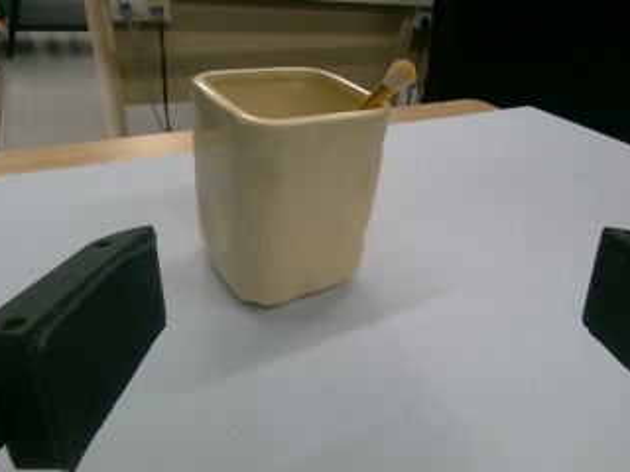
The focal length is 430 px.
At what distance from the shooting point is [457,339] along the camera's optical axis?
238 millimetres

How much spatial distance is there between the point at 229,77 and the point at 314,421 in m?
0.181

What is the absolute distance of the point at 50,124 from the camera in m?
2.181

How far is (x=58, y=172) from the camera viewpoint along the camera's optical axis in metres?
0.354

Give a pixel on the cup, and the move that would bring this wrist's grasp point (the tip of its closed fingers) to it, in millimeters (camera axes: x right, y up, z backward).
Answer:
(286, 185), offset (-26, 25, -82)

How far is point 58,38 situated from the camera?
3.603 meters

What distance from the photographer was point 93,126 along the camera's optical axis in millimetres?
2195

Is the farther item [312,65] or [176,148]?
[312,65]

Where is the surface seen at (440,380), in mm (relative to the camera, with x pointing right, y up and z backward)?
(63, -73, -213)

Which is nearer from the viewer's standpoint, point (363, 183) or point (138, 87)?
point (363, 183)

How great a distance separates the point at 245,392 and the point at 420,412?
0.270 feet

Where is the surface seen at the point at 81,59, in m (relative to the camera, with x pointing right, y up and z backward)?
(-1.690, 1.278, -3.133)

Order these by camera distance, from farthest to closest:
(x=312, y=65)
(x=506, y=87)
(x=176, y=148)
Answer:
1. (x=312, y=65)
2. (x=506, y=87)
3. (x=176, y=148)

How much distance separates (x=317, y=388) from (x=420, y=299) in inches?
3.63

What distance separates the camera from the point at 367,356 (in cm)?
22.2

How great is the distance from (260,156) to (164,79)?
1.467 meters

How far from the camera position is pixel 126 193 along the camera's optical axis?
1.100ft

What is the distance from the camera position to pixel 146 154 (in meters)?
0.441
